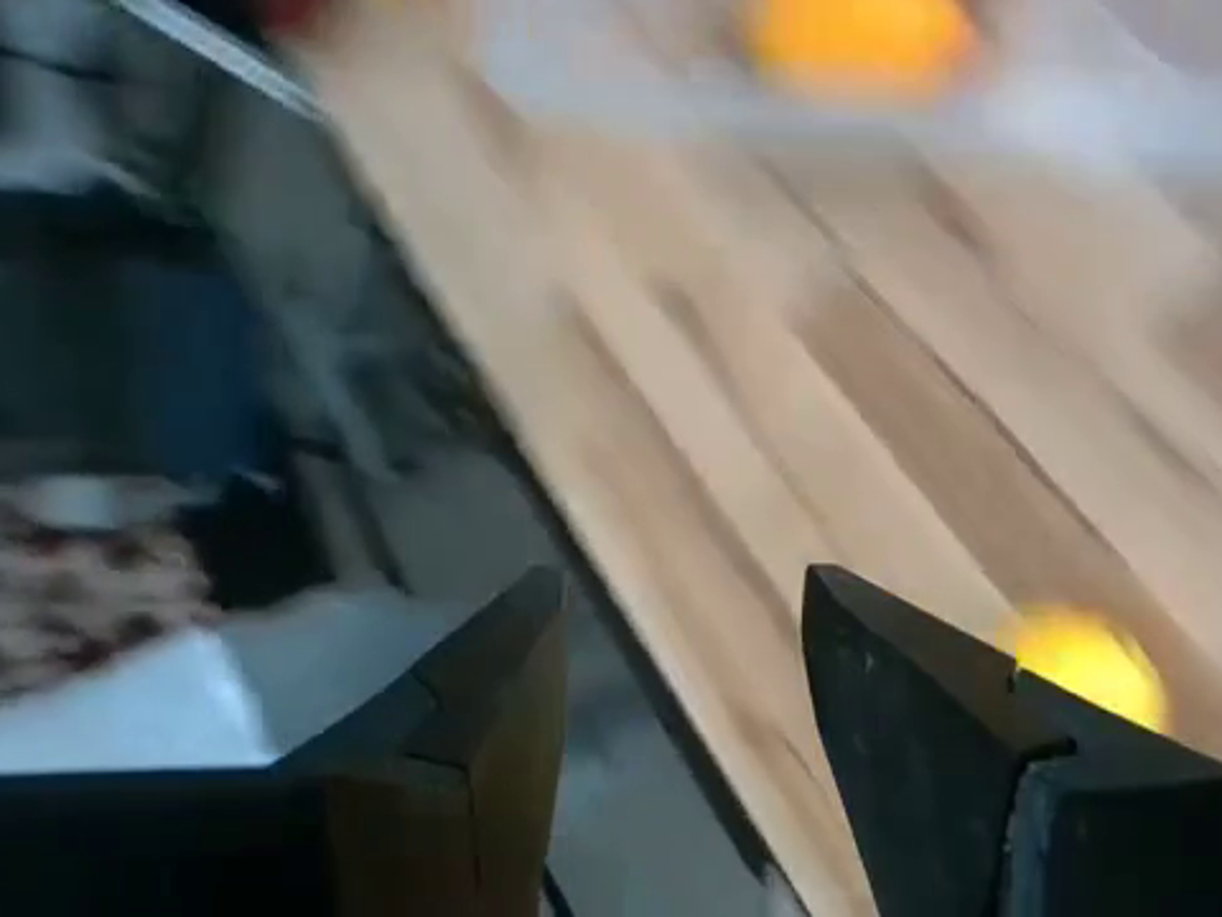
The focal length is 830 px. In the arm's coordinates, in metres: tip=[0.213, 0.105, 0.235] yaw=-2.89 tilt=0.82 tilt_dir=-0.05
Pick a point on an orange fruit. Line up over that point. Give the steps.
Orange fruit: pixel (838, 49)
Spot straight below the gripper: (1174, 449)
Gap right in the picture ≈ -0.102 m
Gap up in the picture ≈ 0.140 m
Picture right, in the arm's axes = (cos(yaw), sin(yaw)) = (cos(-2.89), sin(-2.89)) = (-0.969, -0.249)
Picture up, in the arm's axes = (-sin(yaw), cos(yaw)) = (0.249, -0.969)
Move = gap right × picture right + gap up × picture up = -0.102 × (-0.969, -0.249) + 0.140 × (0.249, -0.969) = (0.134, -0.110) m
Target = tip + move = (0.213, 0.105) + (0.134, -0.110) = (0.347, -0.005) m
Length of the move = √(0.134² + (-0.110)²) = 0.173 m
Lined up before the move (within 0.02 m)? 0.173 ≥ 0.02, so no
